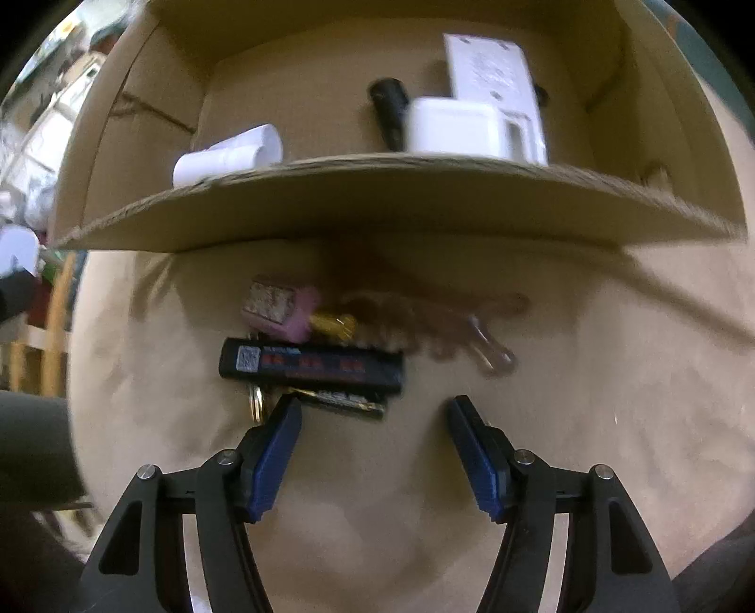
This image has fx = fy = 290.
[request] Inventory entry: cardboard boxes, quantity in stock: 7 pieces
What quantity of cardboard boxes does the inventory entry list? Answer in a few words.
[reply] 7 pieces
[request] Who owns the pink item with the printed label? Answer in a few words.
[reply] Can't tell from the photo
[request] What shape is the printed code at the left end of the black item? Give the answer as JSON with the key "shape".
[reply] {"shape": "square"}
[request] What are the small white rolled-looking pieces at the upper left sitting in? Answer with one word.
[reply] Box
